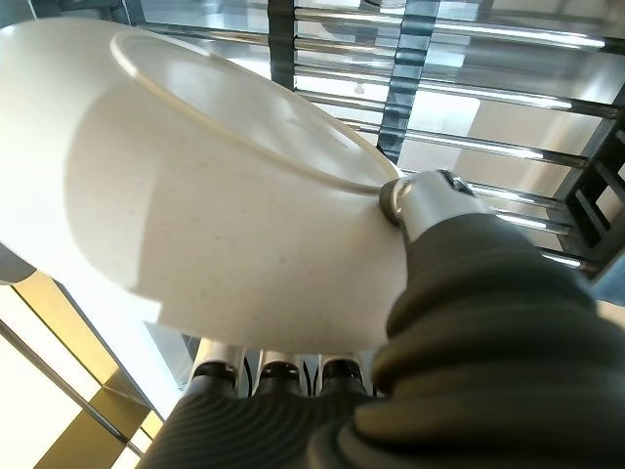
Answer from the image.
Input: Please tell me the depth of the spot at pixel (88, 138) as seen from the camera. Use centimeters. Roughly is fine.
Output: 7
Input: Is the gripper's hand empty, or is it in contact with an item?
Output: In contact with an item
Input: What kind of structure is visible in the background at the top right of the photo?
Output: A rack of shiny metal bars is visible there.
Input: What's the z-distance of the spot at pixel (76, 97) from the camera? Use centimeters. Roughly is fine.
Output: 8
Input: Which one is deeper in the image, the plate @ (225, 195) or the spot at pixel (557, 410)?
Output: plate @ (225, 195)
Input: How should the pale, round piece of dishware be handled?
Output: It should be gripped securely but gently by its edge and kept from striking hard surfaces.
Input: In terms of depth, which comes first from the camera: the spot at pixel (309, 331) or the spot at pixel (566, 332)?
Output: spot at pixel (566, 332)
